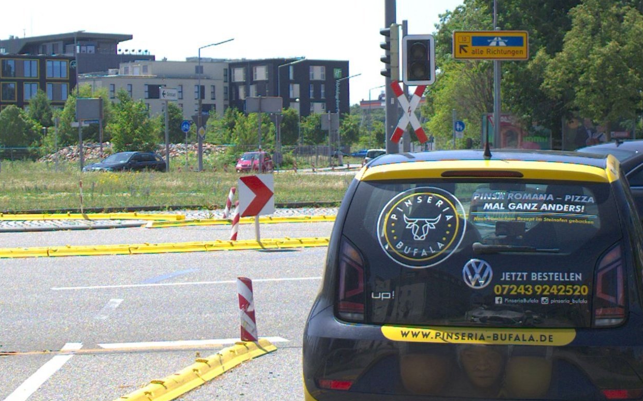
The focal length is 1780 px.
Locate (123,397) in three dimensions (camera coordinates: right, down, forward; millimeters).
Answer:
(-1180, 1165, 10568)

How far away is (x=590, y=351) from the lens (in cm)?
761

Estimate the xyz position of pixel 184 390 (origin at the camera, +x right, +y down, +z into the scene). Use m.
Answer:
(-0.83, 1.14, 10.67)

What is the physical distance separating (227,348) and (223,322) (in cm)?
153

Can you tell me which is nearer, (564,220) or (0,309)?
(564,220)

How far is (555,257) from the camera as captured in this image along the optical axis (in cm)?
759

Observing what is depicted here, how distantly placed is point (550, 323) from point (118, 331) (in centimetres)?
694

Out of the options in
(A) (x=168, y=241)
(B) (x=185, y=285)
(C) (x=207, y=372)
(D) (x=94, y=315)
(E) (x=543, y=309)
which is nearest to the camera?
(E) (x=543, y=309)

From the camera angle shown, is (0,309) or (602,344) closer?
(602,344)

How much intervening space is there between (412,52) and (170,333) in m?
22.2

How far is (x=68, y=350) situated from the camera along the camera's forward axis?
1284 cm

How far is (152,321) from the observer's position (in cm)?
1464

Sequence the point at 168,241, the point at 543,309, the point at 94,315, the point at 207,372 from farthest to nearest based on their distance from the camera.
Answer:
the point at 168,241 > the point at 94,315 > the point at 207,372 > the point at 543,309

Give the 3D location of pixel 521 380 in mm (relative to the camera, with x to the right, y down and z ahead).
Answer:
(843, 756, 7538)

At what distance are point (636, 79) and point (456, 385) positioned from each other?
6940 centimetres

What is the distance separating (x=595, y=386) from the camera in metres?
7.45

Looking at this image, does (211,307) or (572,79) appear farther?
(572,79)

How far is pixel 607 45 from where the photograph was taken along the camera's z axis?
77389 millimetres

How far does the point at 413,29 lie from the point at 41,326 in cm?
2206

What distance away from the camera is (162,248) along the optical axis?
70.5 feet

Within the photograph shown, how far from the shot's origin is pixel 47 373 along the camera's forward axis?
11547 millimetres

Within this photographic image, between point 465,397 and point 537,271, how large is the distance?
604 mm

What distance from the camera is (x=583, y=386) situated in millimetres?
7423
